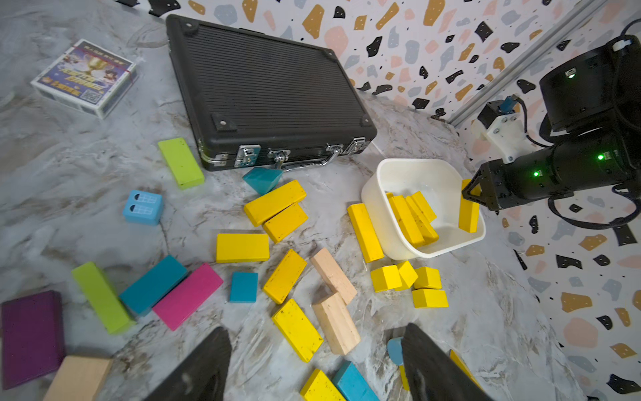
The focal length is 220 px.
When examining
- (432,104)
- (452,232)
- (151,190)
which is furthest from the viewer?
(432,104)

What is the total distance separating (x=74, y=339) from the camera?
0.19 m

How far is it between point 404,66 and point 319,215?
1.519ft

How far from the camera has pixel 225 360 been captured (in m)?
0.09

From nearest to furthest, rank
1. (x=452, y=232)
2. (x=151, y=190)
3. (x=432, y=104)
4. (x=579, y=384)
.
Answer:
(x=151, y=190) < (x=452, y=232) < (x=579, y=384) < (x=432, y=104)

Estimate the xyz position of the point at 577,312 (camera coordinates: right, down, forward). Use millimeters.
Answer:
(593, 220, 508)

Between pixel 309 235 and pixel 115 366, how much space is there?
232mm

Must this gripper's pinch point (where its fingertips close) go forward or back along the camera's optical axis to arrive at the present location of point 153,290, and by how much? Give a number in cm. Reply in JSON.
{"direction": "forward", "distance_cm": 11.2}

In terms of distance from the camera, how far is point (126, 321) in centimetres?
18.7

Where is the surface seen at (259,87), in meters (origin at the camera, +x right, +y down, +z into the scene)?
(-0.082, -0.161, 0.319)

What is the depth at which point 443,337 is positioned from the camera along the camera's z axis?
364 mm

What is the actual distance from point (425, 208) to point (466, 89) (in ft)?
1.56

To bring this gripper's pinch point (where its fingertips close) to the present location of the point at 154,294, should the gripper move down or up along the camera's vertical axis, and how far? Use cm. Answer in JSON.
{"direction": "down", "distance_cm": 2.3}

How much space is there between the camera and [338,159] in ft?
1.39

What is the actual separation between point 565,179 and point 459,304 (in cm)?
25.3

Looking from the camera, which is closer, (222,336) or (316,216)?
(222,336)

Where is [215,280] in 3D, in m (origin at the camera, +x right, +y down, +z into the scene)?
(-0.108, 0.072, 0.241)

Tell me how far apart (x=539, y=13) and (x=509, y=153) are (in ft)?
1.58

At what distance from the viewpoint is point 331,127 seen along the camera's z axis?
0.35 m

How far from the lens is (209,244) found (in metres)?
0.27

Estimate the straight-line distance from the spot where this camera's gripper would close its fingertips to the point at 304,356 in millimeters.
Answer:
186

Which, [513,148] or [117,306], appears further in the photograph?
[513,148]

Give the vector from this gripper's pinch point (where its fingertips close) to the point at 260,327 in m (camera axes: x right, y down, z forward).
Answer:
(-0.064, 0.076, 0.160)

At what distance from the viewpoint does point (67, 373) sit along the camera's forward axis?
172mm

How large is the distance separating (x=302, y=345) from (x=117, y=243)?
0.719 feet

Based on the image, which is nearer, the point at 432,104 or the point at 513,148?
the point at 513,148

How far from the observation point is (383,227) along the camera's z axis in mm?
351
